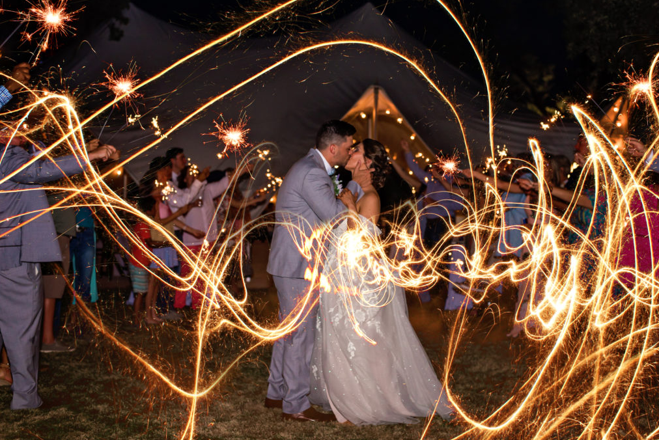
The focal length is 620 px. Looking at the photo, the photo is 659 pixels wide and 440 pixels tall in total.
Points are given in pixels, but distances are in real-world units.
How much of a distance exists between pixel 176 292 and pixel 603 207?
5.32 m

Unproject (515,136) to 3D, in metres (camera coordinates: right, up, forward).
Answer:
(3.17, 1.43, 10.58)

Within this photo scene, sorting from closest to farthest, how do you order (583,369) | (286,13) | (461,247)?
(583,369)
(286,13)
(461,247)

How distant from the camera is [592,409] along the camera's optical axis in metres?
4.31

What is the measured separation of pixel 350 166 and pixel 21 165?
91.3 inches

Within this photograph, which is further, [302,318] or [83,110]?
[83,110]

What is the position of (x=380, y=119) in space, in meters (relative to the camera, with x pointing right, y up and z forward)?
(0.94, 1.85, 11.38)

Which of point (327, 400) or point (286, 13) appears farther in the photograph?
point (286, 13)

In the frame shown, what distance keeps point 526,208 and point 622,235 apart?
4.37 ft

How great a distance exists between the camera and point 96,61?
390 inches

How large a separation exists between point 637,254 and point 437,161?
5.90m

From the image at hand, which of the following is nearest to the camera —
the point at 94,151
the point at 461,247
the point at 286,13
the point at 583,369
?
the point at 94,151

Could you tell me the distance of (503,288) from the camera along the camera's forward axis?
9377mm

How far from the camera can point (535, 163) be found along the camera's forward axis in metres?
6.47

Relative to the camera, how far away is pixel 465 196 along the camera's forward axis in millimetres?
9073

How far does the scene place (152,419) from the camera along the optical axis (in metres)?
4.27

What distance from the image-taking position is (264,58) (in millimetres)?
10275

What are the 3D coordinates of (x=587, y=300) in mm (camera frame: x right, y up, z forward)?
(2611, -815, 6287)

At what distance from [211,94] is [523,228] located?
5437mm

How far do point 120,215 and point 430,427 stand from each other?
4605 millimetres

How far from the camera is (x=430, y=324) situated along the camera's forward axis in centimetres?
748

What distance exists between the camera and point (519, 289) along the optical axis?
6974mm

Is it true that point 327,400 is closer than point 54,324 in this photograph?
Yes
